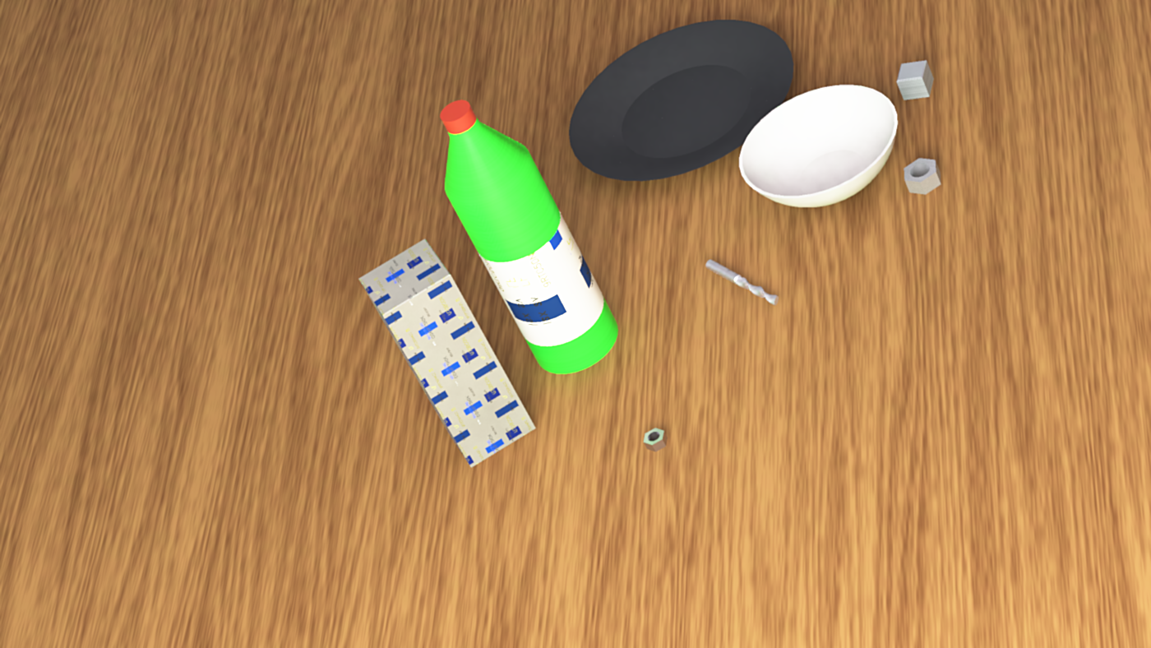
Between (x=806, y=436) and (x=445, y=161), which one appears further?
(x=445, y=161)

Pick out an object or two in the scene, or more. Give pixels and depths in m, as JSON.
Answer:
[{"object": "box", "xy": [447, 352], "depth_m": 2.857}]

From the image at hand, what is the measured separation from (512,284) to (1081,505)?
614 millimetres

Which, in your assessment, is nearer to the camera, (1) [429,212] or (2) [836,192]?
(2) [836,192]

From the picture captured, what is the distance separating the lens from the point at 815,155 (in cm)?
307.8

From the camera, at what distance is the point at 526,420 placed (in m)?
2.935

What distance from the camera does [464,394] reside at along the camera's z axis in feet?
9.482

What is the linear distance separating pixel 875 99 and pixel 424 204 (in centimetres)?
52.9

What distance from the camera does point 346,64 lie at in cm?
353.4

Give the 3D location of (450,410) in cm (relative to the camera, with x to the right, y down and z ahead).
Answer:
(-12.0, 8.3, 289.3)

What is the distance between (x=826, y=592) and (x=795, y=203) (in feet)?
1.605

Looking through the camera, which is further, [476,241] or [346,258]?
[346,258]

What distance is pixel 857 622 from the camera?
260.5 cm

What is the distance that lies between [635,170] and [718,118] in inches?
4.25

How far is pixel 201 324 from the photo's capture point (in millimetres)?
3275

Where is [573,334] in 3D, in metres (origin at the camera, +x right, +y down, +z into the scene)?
(-0.002, 0.010, 2.953)

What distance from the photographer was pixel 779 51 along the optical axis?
10.503ft

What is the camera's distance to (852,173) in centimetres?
303.6
